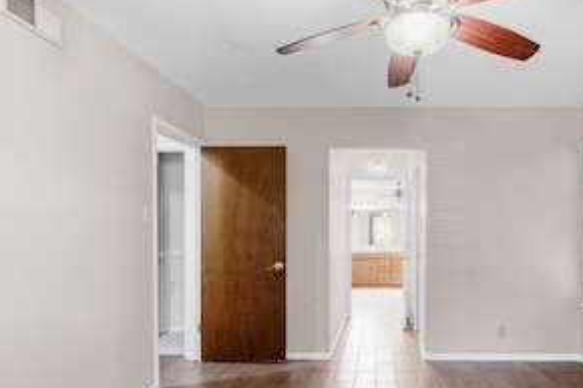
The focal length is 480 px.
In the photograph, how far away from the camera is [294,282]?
4.66 metres

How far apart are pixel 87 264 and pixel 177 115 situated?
5.44 feet

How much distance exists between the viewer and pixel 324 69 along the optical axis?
3589 mm

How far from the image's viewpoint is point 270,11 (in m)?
2.75

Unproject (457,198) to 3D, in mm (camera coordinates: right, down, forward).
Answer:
(1608, 44, 4397)

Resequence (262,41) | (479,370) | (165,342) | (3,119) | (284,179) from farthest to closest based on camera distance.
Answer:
1. (165,342)
2. (284,179)
3. (479,370)
4. (262,41)
5. (3,119)

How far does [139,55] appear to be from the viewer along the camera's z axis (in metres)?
3.62

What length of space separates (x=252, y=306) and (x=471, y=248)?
2.13 metres

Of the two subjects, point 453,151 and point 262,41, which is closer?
point 262,41

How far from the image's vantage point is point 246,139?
485 centimetres

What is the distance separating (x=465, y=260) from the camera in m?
4.34

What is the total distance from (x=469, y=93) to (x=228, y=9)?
2195mm

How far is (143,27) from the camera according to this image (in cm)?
314

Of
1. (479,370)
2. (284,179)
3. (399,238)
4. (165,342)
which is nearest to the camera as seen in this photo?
(479,370)

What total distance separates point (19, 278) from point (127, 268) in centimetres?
95

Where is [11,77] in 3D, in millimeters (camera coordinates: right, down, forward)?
(-1211, -508, 2529)

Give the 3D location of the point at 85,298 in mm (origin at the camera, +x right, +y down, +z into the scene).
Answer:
(-1104, 605, 2968)

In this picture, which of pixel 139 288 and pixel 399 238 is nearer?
pixel 139 288

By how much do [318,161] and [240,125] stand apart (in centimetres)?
82

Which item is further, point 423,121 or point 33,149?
point 423,121

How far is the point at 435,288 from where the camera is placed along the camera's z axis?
438 cm

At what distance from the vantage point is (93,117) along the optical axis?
3137 millimetres

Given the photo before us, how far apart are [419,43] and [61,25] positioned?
6.24 ft
